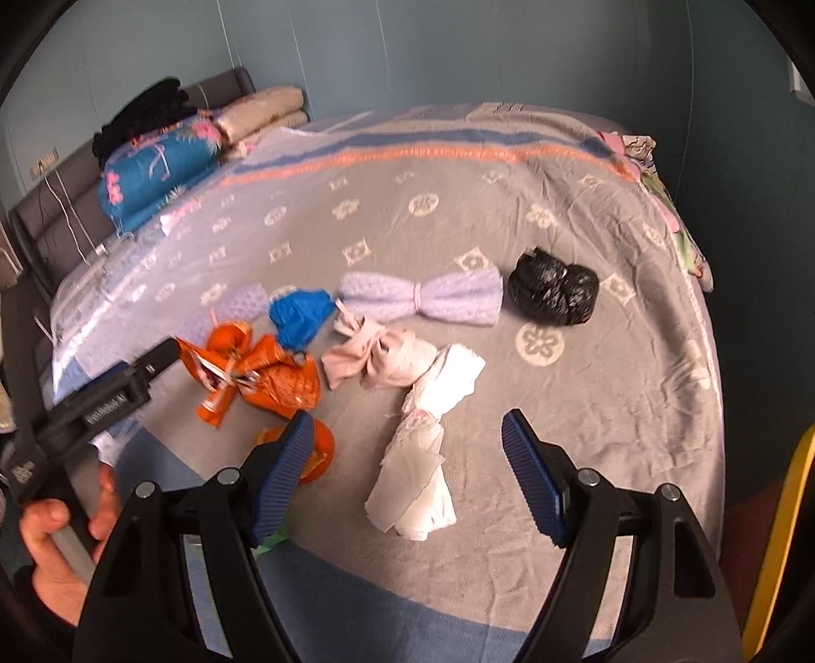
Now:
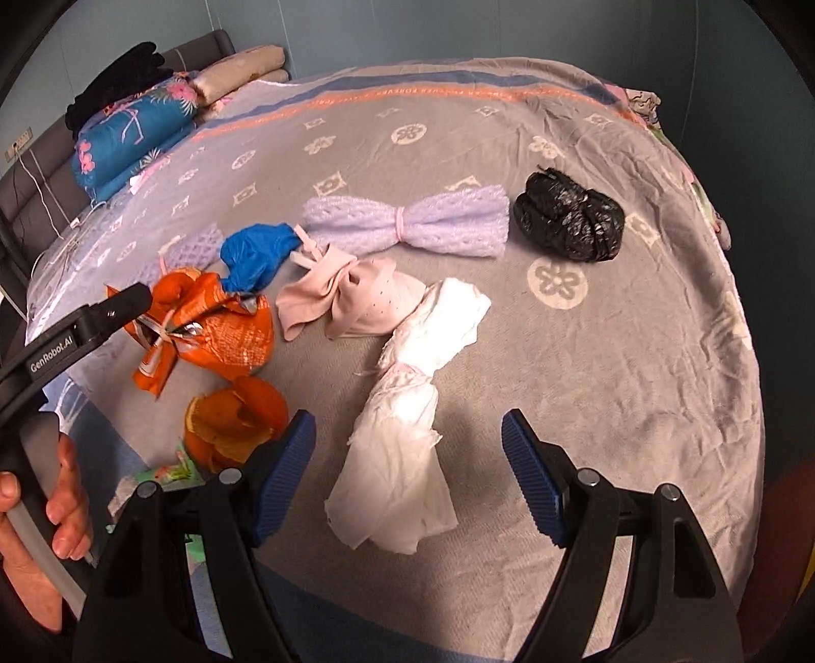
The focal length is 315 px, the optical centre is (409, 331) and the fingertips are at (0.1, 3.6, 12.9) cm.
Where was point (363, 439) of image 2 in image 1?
[391, 461]
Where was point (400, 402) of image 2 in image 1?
[417, 436]
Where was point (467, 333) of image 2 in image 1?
[467, 385]
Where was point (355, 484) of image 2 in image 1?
[386, 491]
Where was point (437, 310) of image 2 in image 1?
[445, 369]
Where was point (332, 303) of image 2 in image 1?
[367, 362]
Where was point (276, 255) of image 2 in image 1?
[318, 319]
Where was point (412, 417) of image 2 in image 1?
[426, 446]
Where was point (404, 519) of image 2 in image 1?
[418, 516]
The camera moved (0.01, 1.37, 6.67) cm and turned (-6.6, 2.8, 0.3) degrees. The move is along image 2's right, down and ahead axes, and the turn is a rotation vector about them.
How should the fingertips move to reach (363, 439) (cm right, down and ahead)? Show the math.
In image 1: (391, 461)
Lens distortion: too large to triangulate
Depth ~ 12.9 cm
Right of the camera ~ -2.0 cm
Down from the camera ~ 4.7 cm
Offset = (right, down, depth) - fingertips = (-2.0, 4.7, 12.9) - (0.1, 3.6, 12.9) = (-2.1, 1.1, 0.0) cm
Would closing now pinch that exact spot? maybe
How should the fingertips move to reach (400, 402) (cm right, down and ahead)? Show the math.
In image 1: (417, 436)
Lens distortion: small
With the camera's turn undone = (417, 436) rotated by (6.6, -2.8, -0.3) degrees = (402, 397)
Parallax in y = 397 - 402 = -5 px, too small to triangulate
Depth ~ 13.5 cm
Right of the camera = (x - centre x) * depth / focal length = (400 - 409) * 13.5 / 315 = -0.4 cm
Down from the camera = (y - centre y) * depth / focal length = (402 - 331) * 13.5 / 315 = 3.0 cm
Offset = (right, down, depth) - fingertips = (-0.4, 3.0, 13.5) - (0.1, 3.6, 12.9) = (-0.5, -0.6, 0.6) cm
Would closing now pinch that exact spot? maybe
